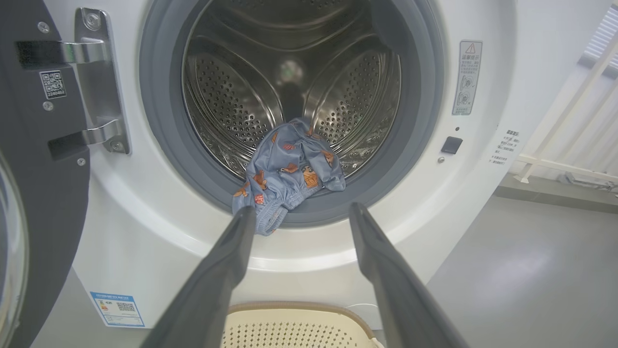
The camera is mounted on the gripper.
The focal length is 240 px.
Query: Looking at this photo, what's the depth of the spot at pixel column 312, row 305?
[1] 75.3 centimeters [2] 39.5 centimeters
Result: 2
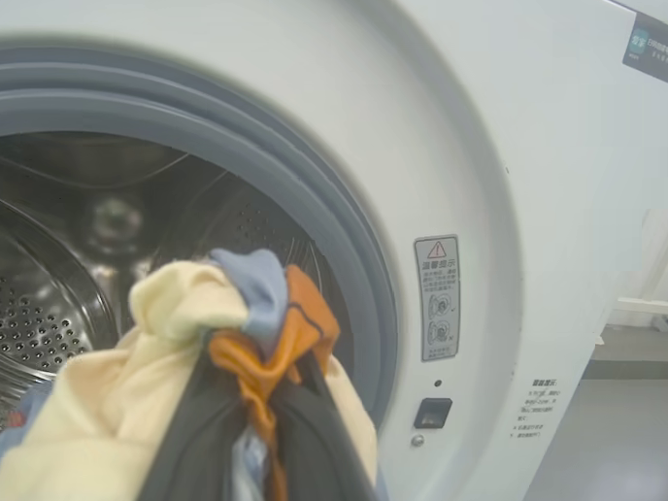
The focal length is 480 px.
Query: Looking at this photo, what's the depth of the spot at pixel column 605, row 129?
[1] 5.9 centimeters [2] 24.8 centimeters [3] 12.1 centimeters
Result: 2
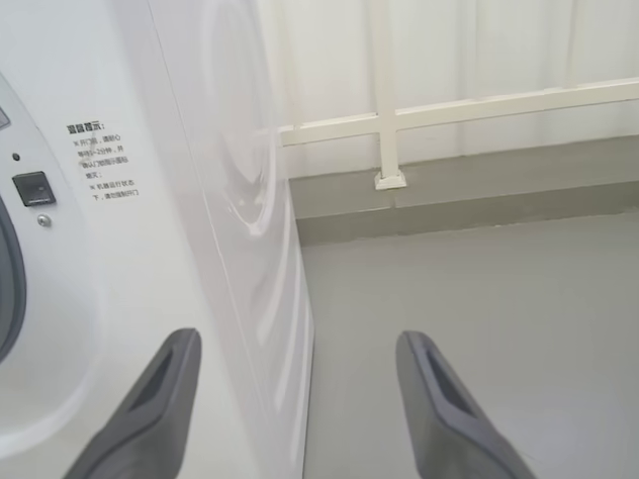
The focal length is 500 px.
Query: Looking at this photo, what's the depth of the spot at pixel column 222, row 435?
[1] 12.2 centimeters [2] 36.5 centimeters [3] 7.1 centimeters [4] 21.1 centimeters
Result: 2
